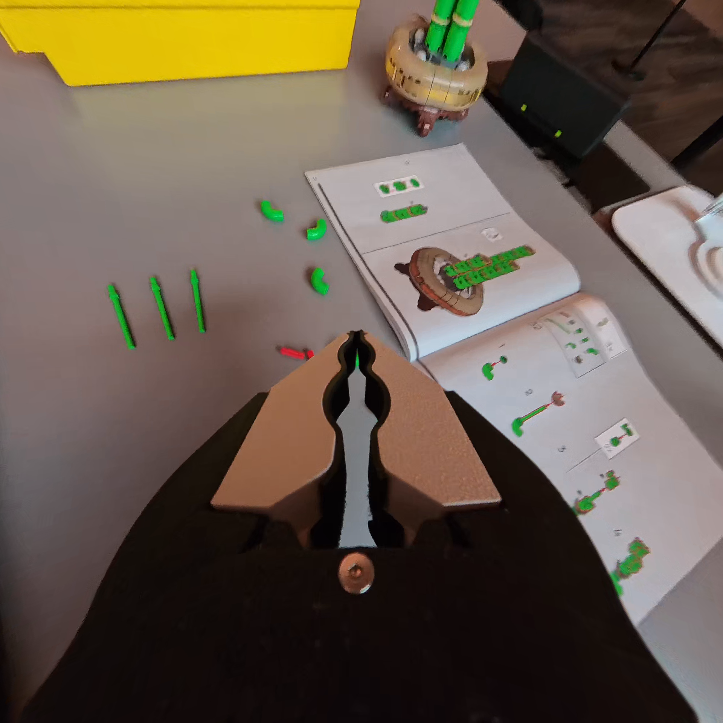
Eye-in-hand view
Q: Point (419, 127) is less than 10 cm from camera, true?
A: no
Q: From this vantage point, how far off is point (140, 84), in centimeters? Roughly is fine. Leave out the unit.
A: 28
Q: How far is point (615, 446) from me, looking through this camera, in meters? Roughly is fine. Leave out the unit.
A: 0.22
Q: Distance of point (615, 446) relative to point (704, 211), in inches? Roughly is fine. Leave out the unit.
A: 12
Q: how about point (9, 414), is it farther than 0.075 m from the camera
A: yes
